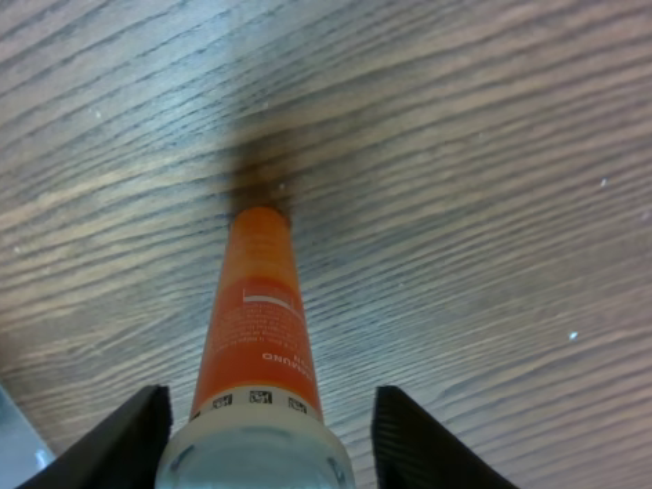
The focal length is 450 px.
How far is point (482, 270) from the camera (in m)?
0.210
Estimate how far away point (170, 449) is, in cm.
7.5
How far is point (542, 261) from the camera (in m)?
0.209
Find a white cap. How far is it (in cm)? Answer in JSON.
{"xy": [254, 449], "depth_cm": 7.3}
